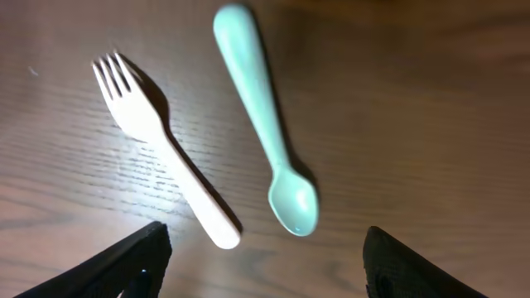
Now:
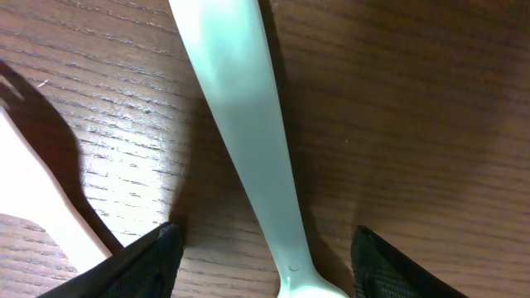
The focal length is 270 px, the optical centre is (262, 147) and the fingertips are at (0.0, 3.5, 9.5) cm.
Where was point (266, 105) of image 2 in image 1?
[260, 81]
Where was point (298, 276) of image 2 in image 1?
[281, 170]
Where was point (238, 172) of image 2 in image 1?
[248, 114]
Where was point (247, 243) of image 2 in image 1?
[254, 155]
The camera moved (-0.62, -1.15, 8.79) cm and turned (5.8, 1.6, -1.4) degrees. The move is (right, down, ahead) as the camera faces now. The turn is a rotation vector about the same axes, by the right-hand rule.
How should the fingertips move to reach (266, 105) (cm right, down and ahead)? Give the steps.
In image 1: (260, 81)
Lens distortion: small
Without the rotation = (260, 81) rotated by (-5.8, -1.6, 1.4) degrees = (254, 109)
Shift in x = 254 - 266 = -12 px
Pixels from centre = 254 - 262 = -8 px
Depth = (focal length * move right - pixels from centre * move ahead) / shift = (270 * (-0.62) - (-8) * 8.79) / (-12) = (-167.4 - (-70.32)) / (-12) = -97.08 / (-12) = 8.1 cm
Right of the camera = (x - centre x) * depth / focal length = (266 - 262) * 8.1 / 270 = 0.1 cm
Down from the camera = (y - centre y) * depth / focal length = (105 - 147) * 8.1 / 270 = -1.3 cm
Offset = (right, down, depth) - fingertips = (0.1, -1.3, 8.1) - (0.0, 3.5, 9.5) = (0.1, -4.8, -1.4) cm
Would the fingertips close on that exact spot? no
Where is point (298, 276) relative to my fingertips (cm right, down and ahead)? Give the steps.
In image 1: (281, 170)
Lens distortion: small
Without the rotation = (281, 170) rotated by (-5.8, -1.6, 1.4) degrees = (273, 198)
Shift in y = 198 - 276 = -78 px
Pixels from centre = 198 - 147 = 51 px
Depth = (focal length * move down - pixels from centre * move ahead) / shift = (270 * (-1.15) - 51 * 8.79) / (-78) = (-310.5 - 448.29) / (-78) = -758.79 / (-78) = 9.7 cm
Right of the camera = (x - centre x) * depth / focal length = (298 - 262) * 9.7 / 270 = 1.3 cm
Down from the camera = (y - centre y) * depth / focal length = (276 - 147) * 9.7 / 270 = 4.6 cm
Offset = (right, down, depth) - fingertips = (1.3, 4.6, 9.7) - (0.0, 3.5, 9.5) = (1.3, 1.1, 0.2) cm
Would the fingertips close on that exact spot? maybe
